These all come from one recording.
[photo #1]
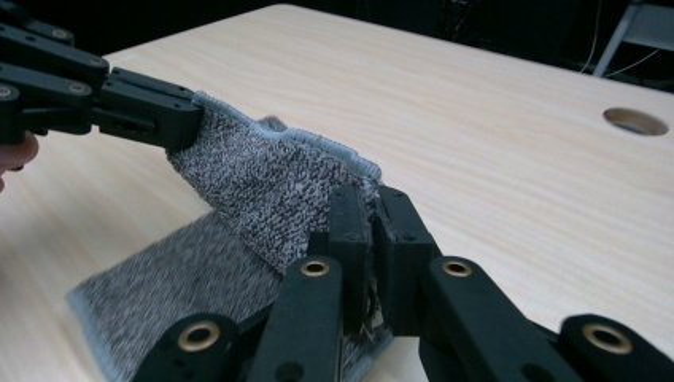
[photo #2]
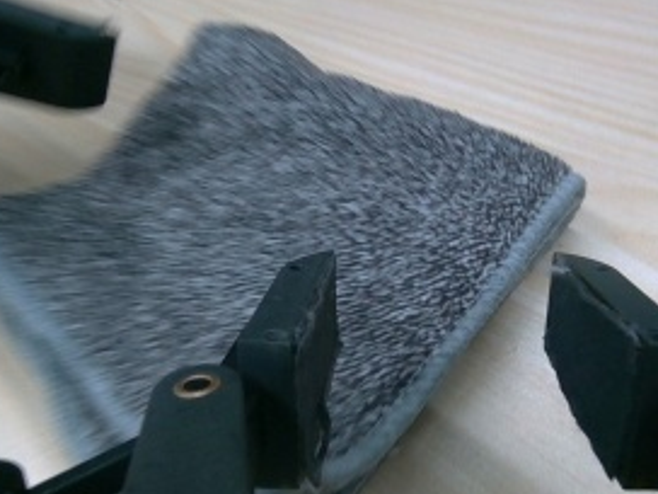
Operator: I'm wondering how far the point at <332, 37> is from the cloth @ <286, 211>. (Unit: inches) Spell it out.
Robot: five inches
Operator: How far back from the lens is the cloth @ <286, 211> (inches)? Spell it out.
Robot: seven inches
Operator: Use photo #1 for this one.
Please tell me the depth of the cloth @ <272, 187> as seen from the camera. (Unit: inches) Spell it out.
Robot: four inches
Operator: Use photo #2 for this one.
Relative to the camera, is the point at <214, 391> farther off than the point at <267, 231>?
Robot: no
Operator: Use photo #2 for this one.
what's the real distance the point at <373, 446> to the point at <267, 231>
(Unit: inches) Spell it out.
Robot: three inches
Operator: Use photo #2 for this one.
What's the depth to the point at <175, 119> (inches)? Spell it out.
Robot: eight inches
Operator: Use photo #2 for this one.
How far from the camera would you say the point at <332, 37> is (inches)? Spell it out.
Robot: ten inches
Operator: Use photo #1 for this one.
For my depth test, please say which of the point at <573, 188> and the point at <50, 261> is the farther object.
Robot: the point at <573, 188>
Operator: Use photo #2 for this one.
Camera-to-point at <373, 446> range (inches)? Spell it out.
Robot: four inches
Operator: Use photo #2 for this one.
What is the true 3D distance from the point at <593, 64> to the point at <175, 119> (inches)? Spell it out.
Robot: seven inches
